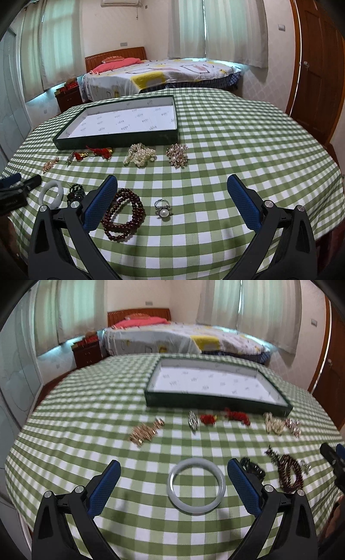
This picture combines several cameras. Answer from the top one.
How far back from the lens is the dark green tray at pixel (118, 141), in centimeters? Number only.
25.1
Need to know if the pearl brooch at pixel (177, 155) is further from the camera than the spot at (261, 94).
no
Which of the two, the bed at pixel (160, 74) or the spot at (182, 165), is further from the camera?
bed at pixel (160, 74)
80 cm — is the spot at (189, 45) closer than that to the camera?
no
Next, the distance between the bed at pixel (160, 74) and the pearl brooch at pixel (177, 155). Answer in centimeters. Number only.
65.7
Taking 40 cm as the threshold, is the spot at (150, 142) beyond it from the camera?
no
